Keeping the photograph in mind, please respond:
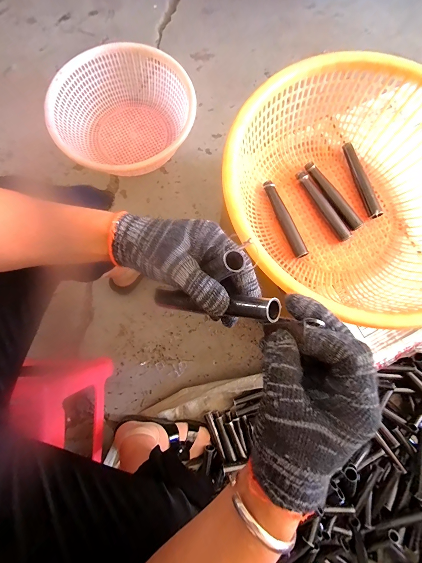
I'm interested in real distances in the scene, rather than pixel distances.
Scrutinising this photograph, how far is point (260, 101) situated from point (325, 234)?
0.239 metres

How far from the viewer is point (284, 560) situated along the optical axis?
0.583 meters

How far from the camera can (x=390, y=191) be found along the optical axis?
49.1 cm

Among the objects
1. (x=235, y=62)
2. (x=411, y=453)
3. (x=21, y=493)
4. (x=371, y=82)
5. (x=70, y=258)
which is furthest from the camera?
(x=235, y=62)

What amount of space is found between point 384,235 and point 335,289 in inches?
5.53

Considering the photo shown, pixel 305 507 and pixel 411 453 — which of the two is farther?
pixel 411 453

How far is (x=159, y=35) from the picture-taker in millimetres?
918

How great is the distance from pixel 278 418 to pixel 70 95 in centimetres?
99.0

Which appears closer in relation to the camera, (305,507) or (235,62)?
(305,507)

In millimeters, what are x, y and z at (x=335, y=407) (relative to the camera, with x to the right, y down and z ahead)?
(80, 81, 168)

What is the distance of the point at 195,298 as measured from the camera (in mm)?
219

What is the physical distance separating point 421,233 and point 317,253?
0.186 metres

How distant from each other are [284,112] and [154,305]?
21.13 inches

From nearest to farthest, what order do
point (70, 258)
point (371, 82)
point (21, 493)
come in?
point (70, 258)
point (21, 493)
point (371, 82)

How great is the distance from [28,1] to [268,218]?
1233mm

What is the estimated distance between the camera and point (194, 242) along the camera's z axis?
0.740 ft

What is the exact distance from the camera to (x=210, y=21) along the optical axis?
92.1 centimetres

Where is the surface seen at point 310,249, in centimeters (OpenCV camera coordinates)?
(17.6, -5.6, 46.1)

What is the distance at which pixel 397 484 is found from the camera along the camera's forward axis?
1.981ft

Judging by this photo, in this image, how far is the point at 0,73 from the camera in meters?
0.887

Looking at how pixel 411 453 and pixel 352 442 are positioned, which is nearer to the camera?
pixel 352 442

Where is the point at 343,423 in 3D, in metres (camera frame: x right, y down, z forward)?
(0.083, 0.089, 0.164)

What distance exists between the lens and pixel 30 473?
341mm
